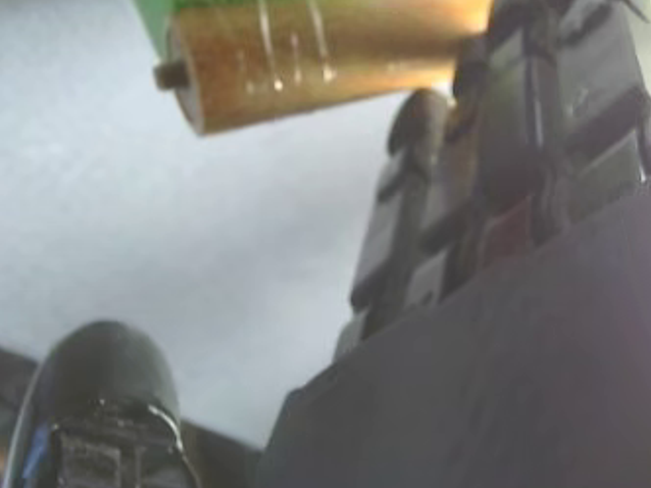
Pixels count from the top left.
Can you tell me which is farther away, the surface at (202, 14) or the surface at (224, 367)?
the surface at (224, 367)
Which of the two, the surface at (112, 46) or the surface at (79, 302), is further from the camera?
the surface at (79, 302)
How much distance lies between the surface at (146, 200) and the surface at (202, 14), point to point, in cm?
20.2 cm
